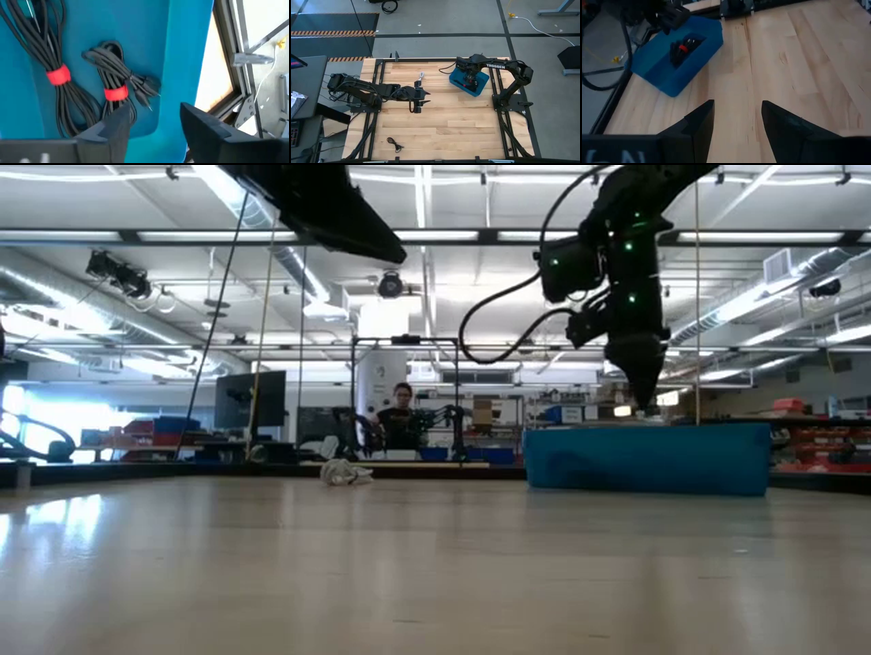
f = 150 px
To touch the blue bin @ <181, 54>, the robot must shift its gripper 4 centimetres right, 2 centimetres up and 10 centimetres forward.
